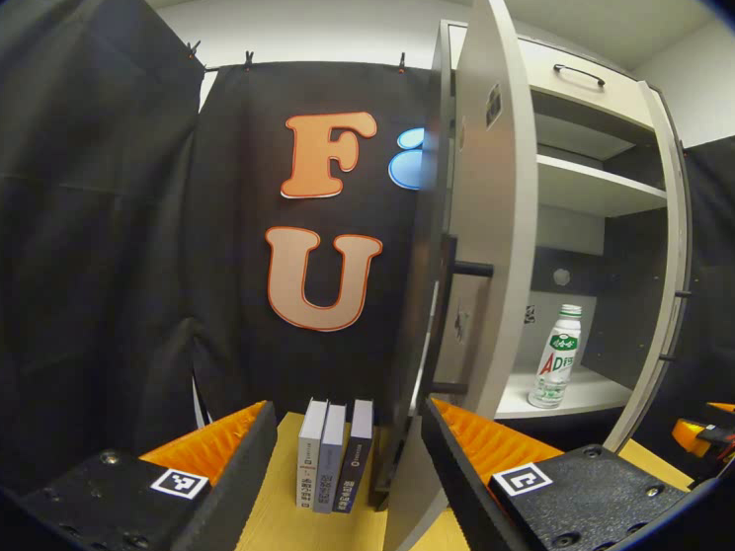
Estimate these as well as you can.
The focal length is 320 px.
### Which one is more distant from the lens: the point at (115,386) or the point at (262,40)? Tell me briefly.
That would be the point at (262,40).

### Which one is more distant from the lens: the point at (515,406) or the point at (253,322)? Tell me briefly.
That would be the point at (253,322).

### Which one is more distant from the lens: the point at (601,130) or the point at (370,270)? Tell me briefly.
That would be the point at (370,270).

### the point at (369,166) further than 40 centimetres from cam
Yes

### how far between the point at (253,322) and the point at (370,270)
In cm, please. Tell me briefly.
Approximately 38.8 centimetres.

